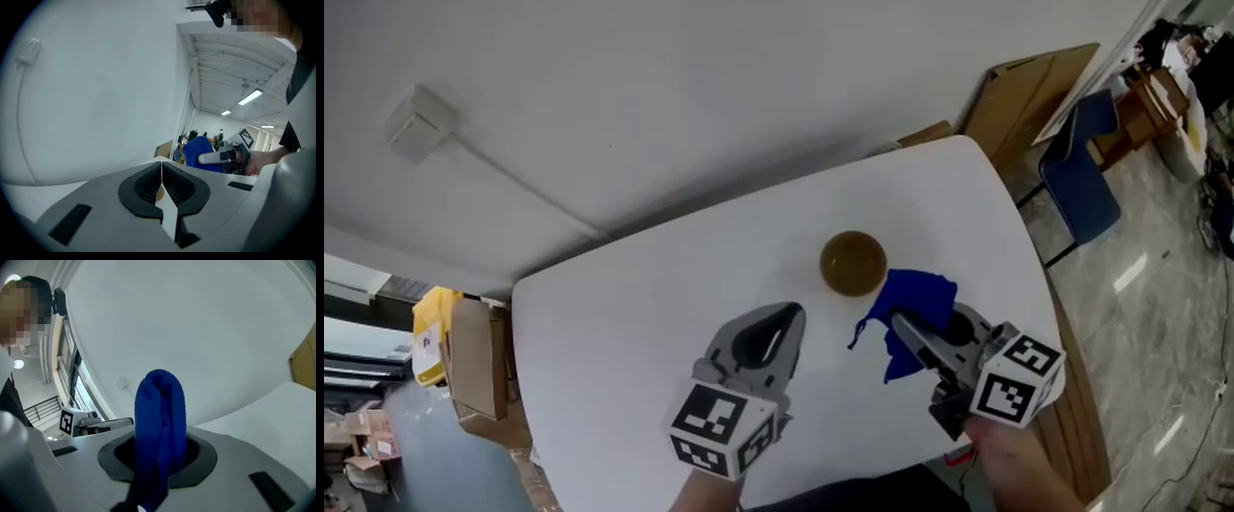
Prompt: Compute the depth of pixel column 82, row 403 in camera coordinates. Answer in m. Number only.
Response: 1.959

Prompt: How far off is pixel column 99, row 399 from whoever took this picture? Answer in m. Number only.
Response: 1.533

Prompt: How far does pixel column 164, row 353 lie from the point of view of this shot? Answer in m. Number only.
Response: 0.496

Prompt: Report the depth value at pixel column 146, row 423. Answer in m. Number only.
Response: 0.072

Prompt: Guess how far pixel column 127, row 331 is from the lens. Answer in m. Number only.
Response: 0.542

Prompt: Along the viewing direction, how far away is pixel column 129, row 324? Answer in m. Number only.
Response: 0.517

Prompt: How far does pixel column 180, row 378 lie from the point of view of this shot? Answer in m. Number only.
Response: 0.508

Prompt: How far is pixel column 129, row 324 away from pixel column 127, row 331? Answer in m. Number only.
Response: 0.054

